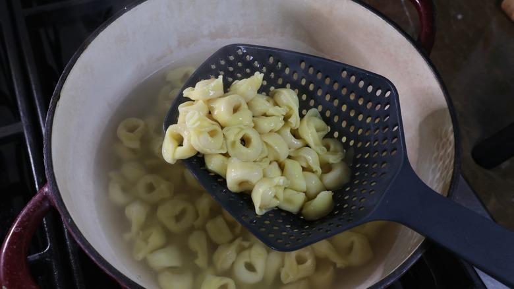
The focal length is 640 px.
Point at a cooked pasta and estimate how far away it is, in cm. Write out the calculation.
Location: (165, 258)
Edges: (146, 261), (181, 255)
Apparent size = sqrt((181 - 146)^2 + (261 - 255)^2) = 36 px
Actual size: about 2.6 cm
Depth = focal length * actual size / apparent size = 640 * 2.6 / 36 = 46.2 cm
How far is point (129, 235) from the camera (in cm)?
47.7
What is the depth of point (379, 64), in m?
0.521
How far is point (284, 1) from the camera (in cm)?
52.8
